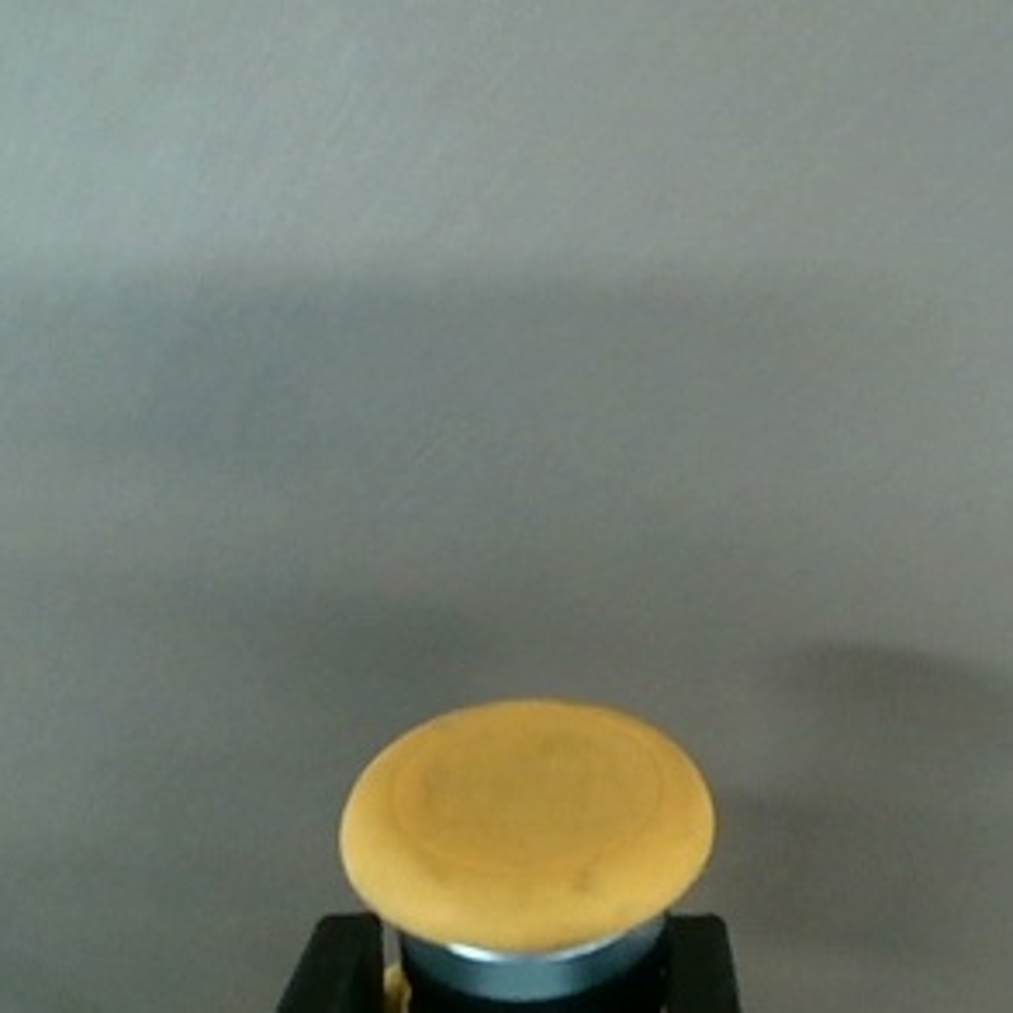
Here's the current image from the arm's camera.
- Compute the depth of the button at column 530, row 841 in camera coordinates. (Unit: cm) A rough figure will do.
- roughly 14 centimeters
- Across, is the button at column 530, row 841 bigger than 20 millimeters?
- yes
